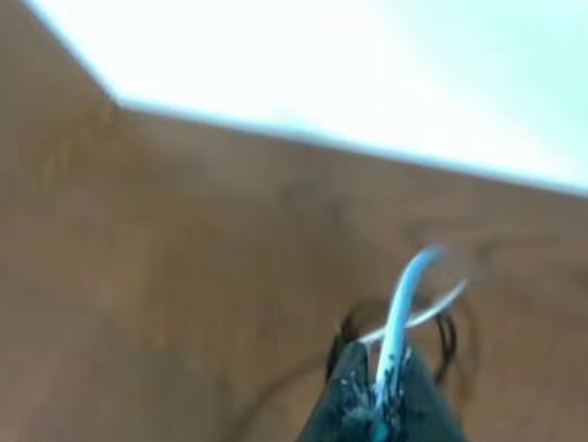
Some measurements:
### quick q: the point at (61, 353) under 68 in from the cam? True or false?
True.

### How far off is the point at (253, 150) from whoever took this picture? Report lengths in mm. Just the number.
810

